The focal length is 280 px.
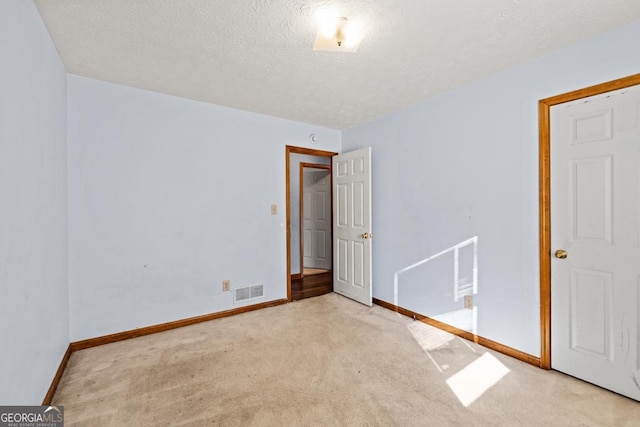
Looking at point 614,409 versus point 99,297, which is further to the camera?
point 99,297

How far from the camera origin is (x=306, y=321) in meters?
3.07

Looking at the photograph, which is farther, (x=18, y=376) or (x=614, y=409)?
(x=614, y=409)

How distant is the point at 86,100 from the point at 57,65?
1.35 ft

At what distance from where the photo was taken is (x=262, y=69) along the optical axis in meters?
2.32

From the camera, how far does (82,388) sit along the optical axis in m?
1.94

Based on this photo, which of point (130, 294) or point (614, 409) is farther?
point (130, 294)

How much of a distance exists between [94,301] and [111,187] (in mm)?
1032

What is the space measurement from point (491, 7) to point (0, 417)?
3124mm

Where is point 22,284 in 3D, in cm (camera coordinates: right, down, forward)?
(-146, 35, 139)

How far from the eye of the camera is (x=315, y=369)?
2156mm

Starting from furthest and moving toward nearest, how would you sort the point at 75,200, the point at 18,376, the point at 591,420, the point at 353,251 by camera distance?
the point at 353,251
the point at 75,200
the point at 591,420
the point at 18,376

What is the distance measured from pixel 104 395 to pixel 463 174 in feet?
10.8

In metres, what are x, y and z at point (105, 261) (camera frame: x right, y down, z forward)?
(-1.95, 0.44, 2.57)

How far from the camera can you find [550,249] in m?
2.14

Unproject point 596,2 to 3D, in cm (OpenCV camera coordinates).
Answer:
(154, -118, 158)

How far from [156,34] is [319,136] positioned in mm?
2402

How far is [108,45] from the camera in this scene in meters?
1.99

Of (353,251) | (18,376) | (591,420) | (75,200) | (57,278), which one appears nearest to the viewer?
(18,376)

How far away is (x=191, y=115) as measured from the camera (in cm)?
300

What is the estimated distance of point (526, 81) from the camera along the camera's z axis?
7.36 feet

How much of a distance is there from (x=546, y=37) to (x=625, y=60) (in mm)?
481

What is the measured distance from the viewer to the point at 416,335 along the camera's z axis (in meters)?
2.72
